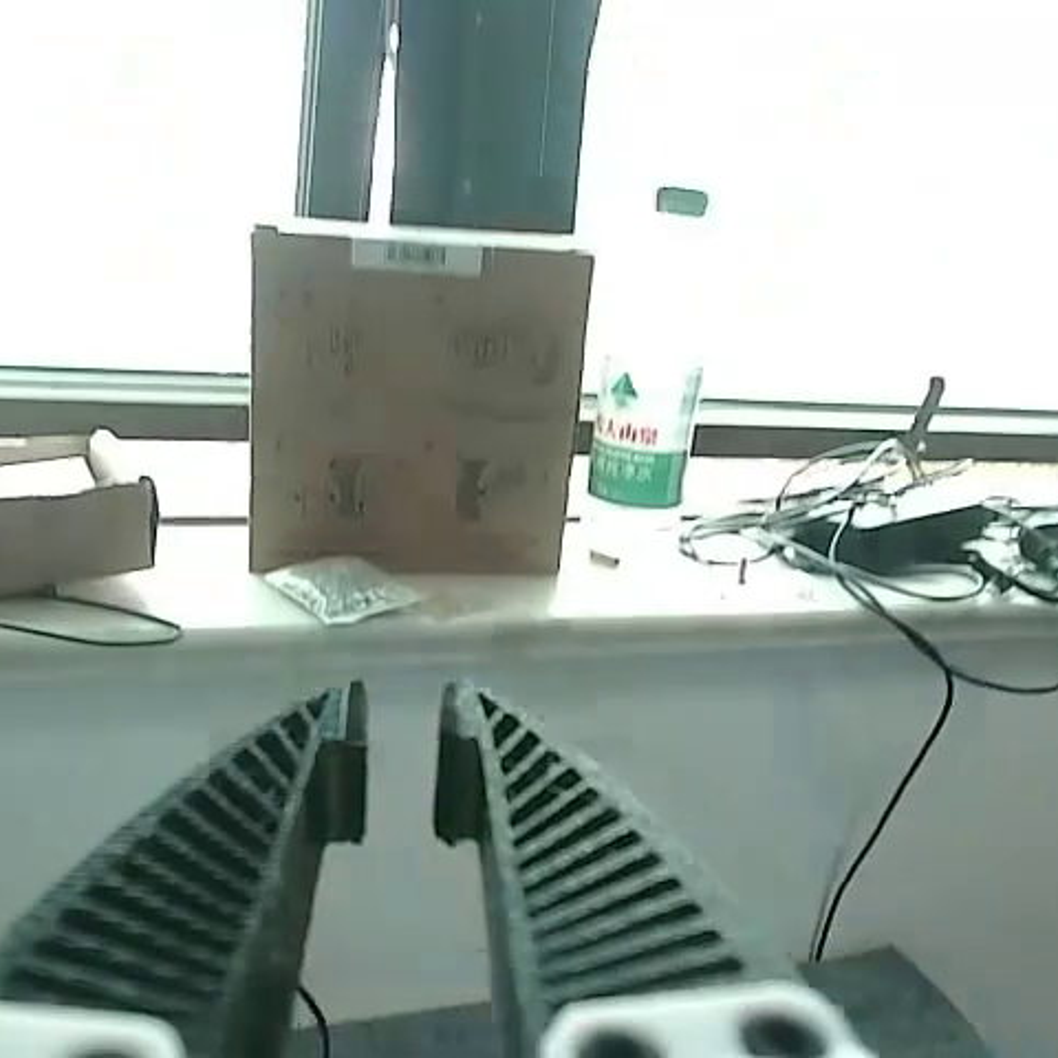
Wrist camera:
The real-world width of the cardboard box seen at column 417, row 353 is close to 170 mm.
